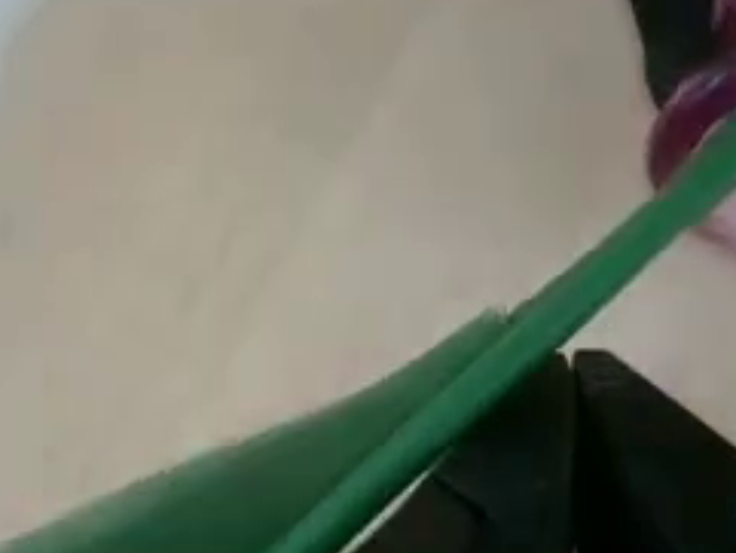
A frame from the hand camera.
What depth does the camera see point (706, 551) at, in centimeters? 6.2
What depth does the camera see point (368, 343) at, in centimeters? 18.7
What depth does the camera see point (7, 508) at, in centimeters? 20.9
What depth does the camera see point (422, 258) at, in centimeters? 18.6
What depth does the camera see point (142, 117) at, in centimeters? 21.9
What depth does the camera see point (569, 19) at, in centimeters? 18.5
